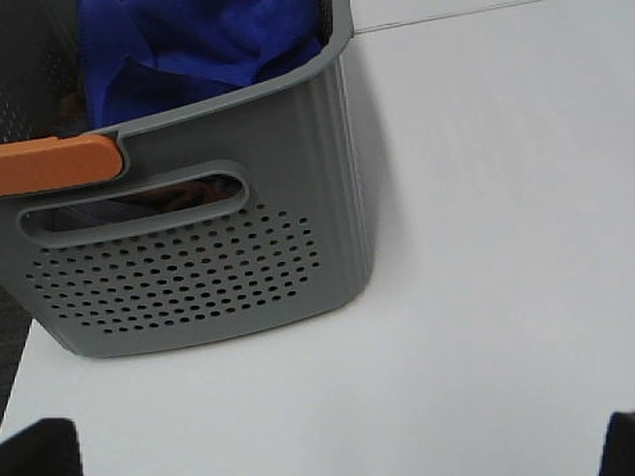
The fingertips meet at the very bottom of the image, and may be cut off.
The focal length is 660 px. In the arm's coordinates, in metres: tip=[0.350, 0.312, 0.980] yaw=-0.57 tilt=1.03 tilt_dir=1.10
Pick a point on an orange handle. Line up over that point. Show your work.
Orange handle: pixel (24, 165)
Spot straight below the gripper: below the image
Gap right in the image ≈ -0.159 m
Gap up in the image ≈ 0.185 m
Image right, in the arm's axes = (cos(yaw), sin(yaw)) = (cos(-0.57), sin(-0.57)) = (0.842, -0.540)
Image up, in the arm's axes = (-sin(yaw), cos(yaw)) = (0.540, 0.842)
Move = gap right * image right + gap up * image up = -0.159 * (0.842, -0.540) + 0.185 * (0.540, 0.842) = (-0.034, 0.242) m
Target = tip + move = (0.350, 0.312) + (-0.034, 0.242) = (0.316, 0.554) m
Distance to move = sqrt((-0.034)^2 + 0.242^2) = 0.244 m
Already lined up (within 0.02 m)? 0.244 >= 0.02, so no
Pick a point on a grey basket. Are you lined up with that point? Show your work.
Grey basket: pixel (183, 278)
Spot straight below the gripper: below the image
Gap right in the image ≈ -0.122 m
Gap up in the image ≈ 0.200 m
Image right, in the arm's axes = (cos(yaw), sin(yaw)) = (cos(-0.57), sin(-0.57)) = (0.842, -0.540)
Image up, in the arm's axes = (-sin(yaw), cos(yaw)) = (0.540, 0.842)
Move = gap right * image right + gap up * image up = -0.122 * (0.842, -0.540) + 0.200 * (0.540, 0.842) = (0.005, 0.234) m
Target = tip + move = (0.350, 0.312) + (0.005, 0.234) = (0.355, 0.546) m
Distance to move = sqrt(0.005^2 + 0.234^2) = 0.234 m
Lined up (within 0.02 m)? 0.234 >= 0.02, so no
